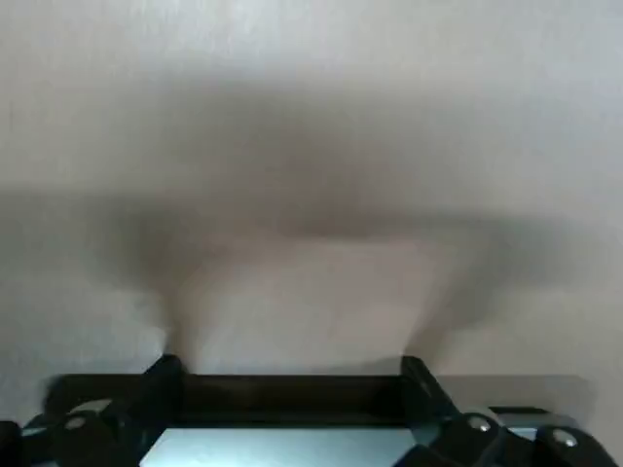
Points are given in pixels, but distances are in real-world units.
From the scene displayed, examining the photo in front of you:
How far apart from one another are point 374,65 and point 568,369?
0.131 meters

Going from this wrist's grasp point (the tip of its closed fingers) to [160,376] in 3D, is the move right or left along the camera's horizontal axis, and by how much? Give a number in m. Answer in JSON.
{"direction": "left", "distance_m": 0.042}

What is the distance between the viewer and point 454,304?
0.442ft

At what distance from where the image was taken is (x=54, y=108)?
0.117 meters

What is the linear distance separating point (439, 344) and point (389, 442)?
1.56 inches

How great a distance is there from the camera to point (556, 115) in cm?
11.7

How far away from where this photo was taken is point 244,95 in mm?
114

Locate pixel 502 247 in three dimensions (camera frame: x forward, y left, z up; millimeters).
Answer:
(129, -65, -3)

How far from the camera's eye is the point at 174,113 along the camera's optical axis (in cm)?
11.6

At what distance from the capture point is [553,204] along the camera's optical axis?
0.125 m

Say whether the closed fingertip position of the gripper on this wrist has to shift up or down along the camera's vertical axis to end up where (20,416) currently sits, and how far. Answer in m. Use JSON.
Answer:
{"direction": "down", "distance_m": 0.020}

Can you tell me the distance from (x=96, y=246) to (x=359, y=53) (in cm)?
10.7

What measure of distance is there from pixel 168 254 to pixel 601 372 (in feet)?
0.543

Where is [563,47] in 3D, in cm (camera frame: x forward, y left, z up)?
(11.2, -7.5, 5.7)

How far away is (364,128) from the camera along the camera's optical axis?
4.61 inches

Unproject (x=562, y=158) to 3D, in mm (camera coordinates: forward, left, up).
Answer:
(121, -80, 26)

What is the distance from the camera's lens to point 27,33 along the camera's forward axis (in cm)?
11.2

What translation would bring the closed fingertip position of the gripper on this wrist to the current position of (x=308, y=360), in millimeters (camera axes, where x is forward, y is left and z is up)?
(-15, -6, 5)

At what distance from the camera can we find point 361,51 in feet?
0.368

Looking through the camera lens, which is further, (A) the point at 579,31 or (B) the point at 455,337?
(B) the point at 455,337

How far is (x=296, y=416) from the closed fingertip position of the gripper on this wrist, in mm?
23

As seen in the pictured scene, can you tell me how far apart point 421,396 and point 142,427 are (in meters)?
0.083

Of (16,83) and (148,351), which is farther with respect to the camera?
(148,351)

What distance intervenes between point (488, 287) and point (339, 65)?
90 millimetres
